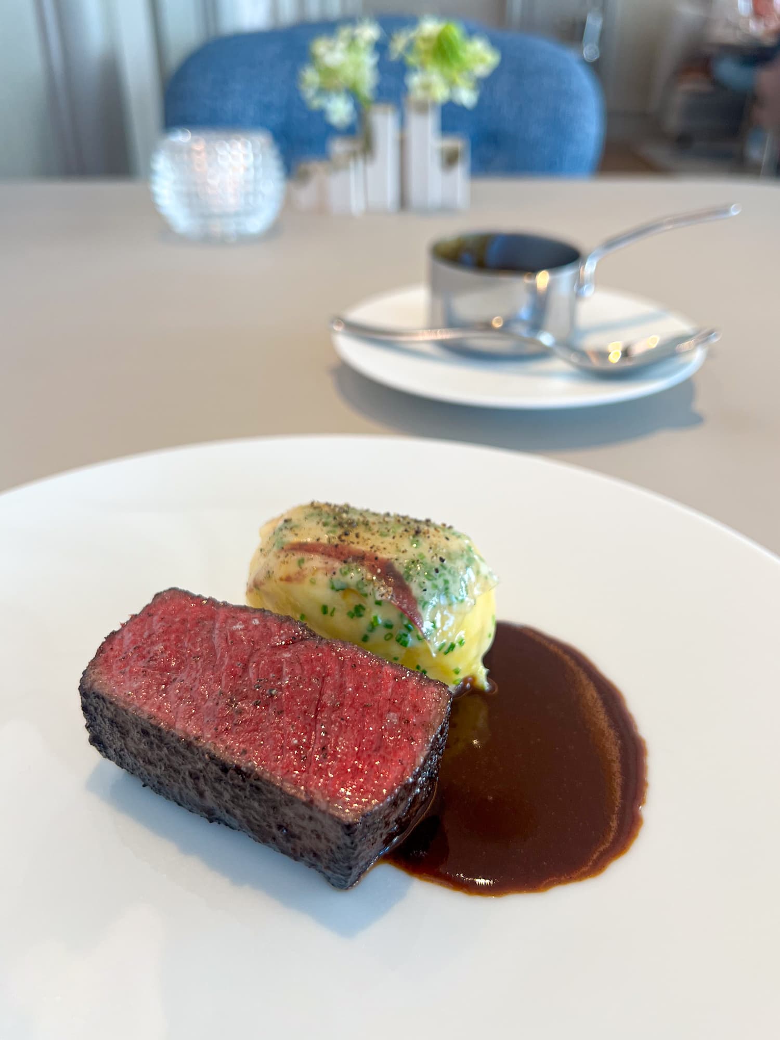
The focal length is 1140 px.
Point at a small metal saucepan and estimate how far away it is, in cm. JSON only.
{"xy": [526, 275], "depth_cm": 49.2}
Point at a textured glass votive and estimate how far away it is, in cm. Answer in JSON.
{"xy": [217, 182], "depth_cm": 64.8}
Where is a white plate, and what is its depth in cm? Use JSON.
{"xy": [516, 372], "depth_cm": 49.1}
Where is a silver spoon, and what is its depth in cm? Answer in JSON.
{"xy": [530, 345], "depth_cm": 49.5}
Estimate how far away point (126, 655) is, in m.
0.345
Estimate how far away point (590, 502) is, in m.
0.408
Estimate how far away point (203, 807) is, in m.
0.328
